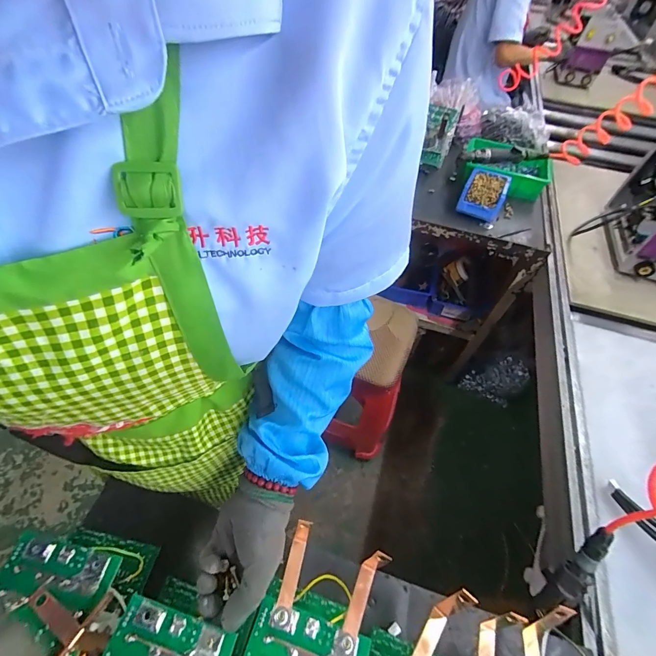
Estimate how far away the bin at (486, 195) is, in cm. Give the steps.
Edges: (492, 170), (475, 218)
Real size ~ 14.3 cm
Size in pixels = sqrt((492 - 475)**2 + (218 - 170)**2) = 51 px
Focal length ~ 350 px
Distance from the camera = focal length * real size / size in pixels = 350 * 14.3 / 51 = 98.1 cm
